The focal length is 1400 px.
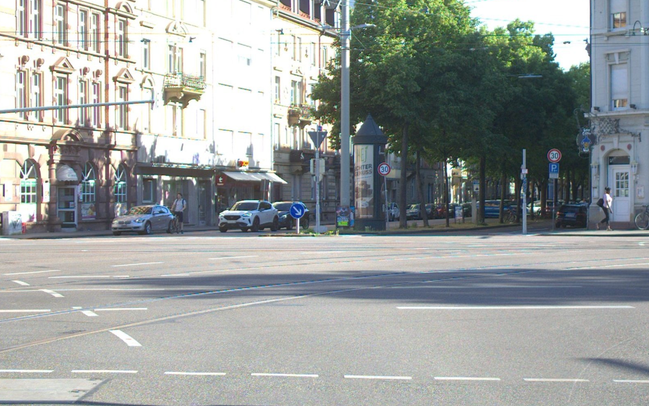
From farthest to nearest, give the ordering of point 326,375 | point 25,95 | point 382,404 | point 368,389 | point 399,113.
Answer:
point 399,113, point 25,95, point 326,375, point 368,389, point 382,404

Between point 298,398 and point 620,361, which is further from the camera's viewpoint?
point 620,361

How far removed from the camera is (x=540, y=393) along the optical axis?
33.4ft

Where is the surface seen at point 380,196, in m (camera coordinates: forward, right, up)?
(64.96, 2.59, 0.31)

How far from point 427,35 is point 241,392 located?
5901 centimetres

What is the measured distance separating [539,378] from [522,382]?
282mm

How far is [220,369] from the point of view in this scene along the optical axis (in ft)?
36.8

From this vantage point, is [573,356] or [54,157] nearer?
[573,356]

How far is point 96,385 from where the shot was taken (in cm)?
1018

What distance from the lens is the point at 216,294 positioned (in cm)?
1896

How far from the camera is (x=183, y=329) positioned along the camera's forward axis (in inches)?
564

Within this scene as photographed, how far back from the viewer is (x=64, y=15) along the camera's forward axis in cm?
6821

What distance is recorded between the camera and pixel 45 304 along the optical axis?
1718 centimetres

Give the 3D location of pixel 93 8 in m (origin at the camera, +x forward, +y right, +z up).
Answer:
(71.12, -11.69, 9.80)

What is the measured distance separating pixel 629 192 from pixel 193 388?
50770 mm

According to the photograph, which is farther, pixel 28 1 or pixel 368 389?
pixel 28 1

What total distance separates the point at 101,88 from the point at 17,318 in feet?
189

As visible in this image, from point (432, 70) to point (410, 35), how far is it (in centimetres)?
360

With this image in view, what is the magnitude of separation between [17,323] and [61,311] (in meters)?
1.43

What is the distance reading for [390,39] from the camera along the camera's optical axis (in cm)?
6719

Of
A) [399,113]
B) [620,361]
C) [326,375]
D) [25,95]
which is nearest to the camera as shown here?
[326,375]

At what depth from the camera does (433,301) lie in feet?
59.3

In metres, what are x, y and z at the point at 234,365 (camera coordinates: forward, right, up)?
(11.46, -0.74, -1.32)
